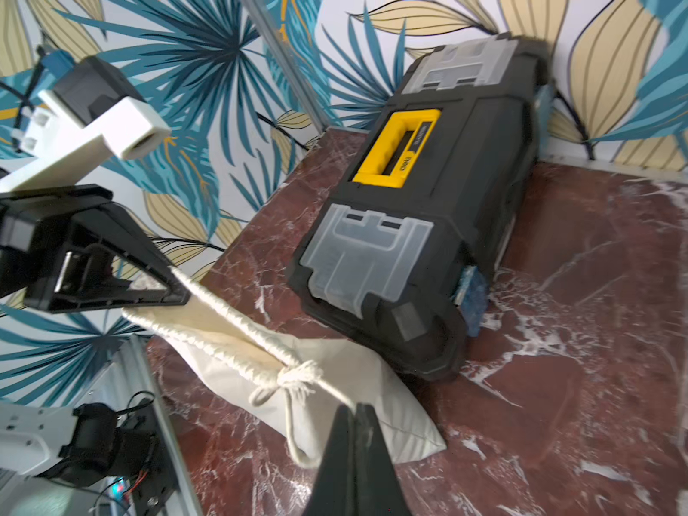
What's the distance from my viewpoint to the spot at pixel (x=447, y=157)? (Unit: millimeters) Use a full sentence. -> From the viewpoint of this photo, the spot at pixel (x=447, y=157) is 306 millimeters away.
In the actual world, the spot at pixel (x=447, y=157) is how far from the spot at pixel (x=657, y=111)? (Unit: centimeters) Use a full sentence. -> Measured in 3D, the distance from the spot at pixel (x=447, y=157) to the spot at pixel (x=657, y=111) is 29.6 centimeters.
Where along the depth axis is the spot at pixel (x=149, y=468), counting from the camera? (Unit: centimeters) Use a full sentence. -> The camera sees the spot at pixel (x=149, y=468) at a depth of 50.1 centimeters.
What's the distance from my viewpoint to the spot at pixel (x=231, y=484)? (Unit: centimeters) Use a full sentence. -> From where the picture was taken, the spot at pixel (x=231, y=484) is about 43.4 centimeters away.
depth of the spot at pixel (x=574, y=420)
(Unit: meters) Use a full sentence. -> Along the camera's viewing axis, the spot at pixel (x=574, y=420) is 0.295 meters out.
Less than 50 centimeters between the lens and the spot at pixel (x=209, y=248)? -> Nope
